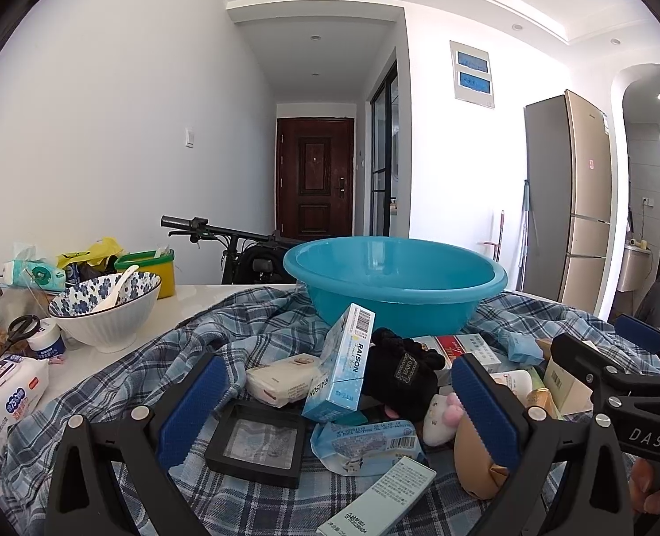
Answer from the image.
Prompt: What's the range from the camera to the teal basin @ x=396, y=277 in inches? Reply in plain English.
Response: The camera sees the teal basin @ x=396, y=277 at a depth of 21.2 inches.

Prompt: Distance of the light blue RAISON box @ x=339, y=371 from the lens in inches? Reply in plain English.
Response: The camera's distance to the light blue RAISON box @ x=339, y=371 comes out to 6.8 inches.

Prompt: What's the camera depth reading for the black frame case @ x=255, y=441 in inches? Reply in plain English.
Response: The estimated depth of the black frame case @ x=255, y=441 from the camera is 7.1 inches.

Prompt: What's the z-distance of the bicycle handlebar @ x=203, y=226 from the camera in inches? Reply in plain English.
Response: From the lens, the bicycle handlebar @ x=203, y=226 is about 29.5 inches away.

Prompt: At what distance from the camera does the wipes pack @ x=365, y=446 appear in inches? Reply in plain English.
Response: The estimated depth of the wipes pack @ x=365, y=446 from the camera is 6.1 inches.

Prompt: Hey, which is nearer the camera, the yellow tub @ x=157, y=265 or pixel x=475, y=93? Reply in plain English.
Response: Of the yellow tub @ x=157, y=265 and pixel x=475, y=93, the shallower in depth is the yellow tub @ x=157, y=265.

